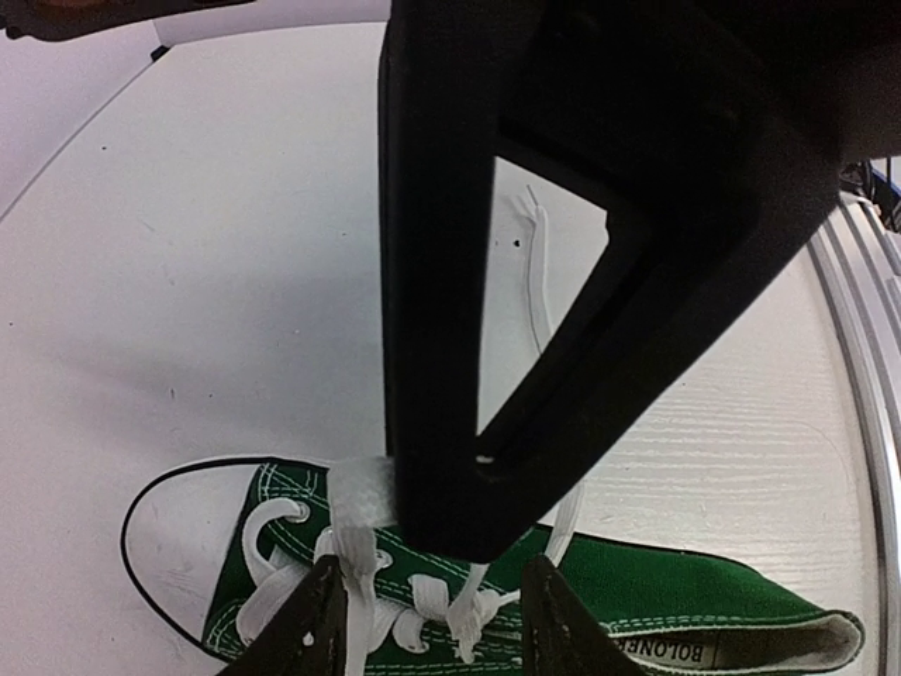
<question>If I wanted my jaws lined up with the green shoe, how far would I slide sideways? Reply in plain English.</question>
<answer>Looks like 7.5 cm to the right.</answer>
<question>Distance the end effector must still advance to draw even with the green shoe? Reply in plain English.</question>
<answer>0.6 cm in the pointing direction.</answer>
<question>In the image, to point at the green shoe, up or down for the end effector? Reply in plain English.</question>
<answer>Direction: down.</answer>
